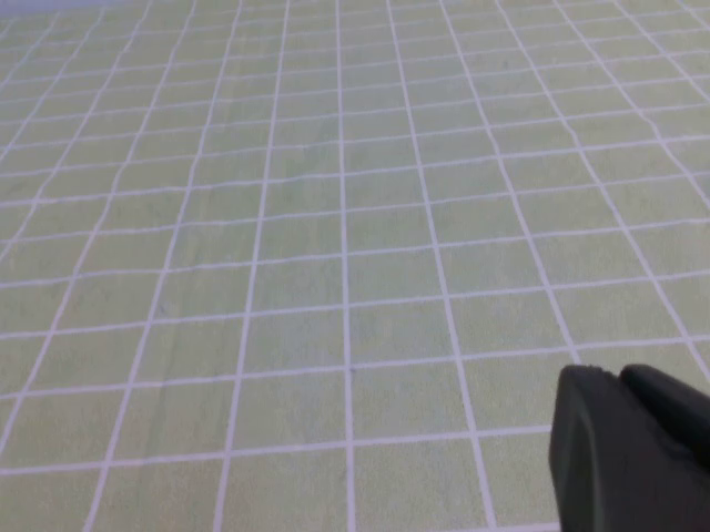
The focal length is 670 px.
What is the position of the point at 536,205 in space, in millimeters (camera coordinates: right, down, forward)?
(106, -40, 385)

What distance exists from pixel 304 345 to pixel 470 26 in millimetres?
402

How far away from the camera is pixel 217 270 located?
367 mm

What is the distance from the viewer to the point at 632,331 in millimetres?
303

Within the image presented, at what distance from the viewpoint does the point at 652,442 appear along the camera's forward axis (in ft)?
0.273

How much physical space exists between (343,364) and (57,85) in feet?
1.418

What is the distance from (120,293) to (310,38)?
35.2 cm

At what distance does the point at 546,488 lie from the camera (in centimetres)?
24.9

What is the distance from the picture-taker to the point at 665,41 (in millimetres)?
533

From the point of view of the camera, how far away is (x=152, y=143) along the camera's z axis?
0.488 metres

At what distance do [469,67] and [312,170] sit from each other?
181 mm

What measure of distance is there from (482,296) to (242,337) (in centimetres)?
11.9

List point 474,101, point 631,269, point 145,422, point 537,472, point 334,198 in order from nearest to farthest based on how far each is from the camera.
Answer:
1. point 537,472
2. point 145,422
3. point 631,269
4. point 334,198
5. point 474,101

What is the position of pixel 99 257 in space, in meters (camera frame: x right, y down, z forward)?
(-0.145, -0.010, 0.387)

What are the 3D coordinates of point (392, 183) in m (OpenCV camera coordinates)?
(0.026, -0.058, 0.417)

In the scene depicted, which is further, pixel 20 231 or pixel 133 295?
pixel 20 231

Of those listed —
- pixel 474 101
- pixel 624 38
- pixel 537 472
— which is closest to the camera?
pixel 537 472

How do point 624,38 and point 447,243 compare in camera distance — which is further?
point 624,38

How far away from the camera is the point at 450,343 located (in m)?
0.309

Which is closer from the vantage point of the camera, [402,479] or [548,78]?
[402,479]

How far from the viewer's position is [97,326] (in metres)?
0.342

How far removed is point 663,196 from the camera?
0.378 metres

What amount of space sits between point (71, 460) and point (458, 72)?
39.8 cm
